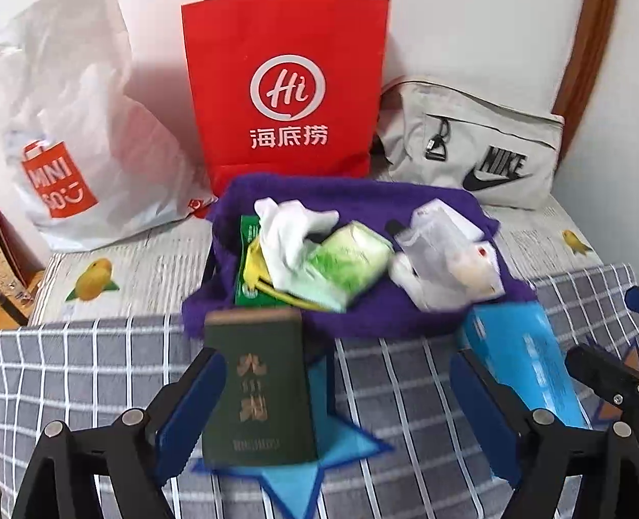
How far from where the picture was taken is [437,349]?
0.947ft

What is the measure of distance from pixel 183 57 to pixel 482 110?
1.464ft

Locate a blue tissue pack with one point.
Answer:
(521, 366)

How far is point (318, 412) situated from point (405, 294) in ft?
0.510

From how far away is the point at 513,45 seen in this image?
0.404 meters

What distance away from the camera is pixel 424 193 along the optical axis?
40.8 centimetres

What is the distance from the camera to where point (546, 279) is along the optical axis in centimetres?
33.7

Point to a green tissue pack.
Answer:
[350,262]

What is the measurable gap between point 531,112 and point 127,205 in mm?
597

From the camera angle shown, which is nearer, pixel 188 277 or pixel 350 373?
pixel 350 373

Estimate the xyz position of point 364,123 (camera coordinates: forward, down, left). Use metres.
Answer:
(0.373, -0.176, -0.056)

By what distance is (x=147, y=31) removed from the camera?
0.310 metres

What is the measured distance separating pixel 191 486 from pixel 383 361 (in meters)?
0.210

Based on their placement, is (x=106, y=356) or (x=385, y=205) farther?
(x=385, y=205)

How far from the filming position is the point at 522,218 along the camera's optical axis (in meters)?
0.442

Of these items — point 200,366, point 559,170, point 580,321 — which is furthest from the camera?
point 559,170

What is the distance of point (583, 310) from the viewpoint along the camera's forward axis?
0.311m

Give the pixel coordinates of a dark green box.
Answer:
[258, 387]

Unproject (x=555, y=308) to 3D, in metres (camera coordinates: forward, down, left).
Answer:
(0.312, 0.062, -0.300)

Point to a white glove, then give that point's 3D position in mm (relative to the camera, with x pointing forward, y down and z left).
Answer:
(292, 229), at (297, -29, 26)

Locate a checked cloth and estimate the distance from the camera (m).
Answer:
[88, 371], 0.239 m

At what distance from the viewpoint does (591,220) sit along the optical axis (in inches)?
20.07

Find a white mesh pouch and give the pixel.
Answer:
(440, 260)
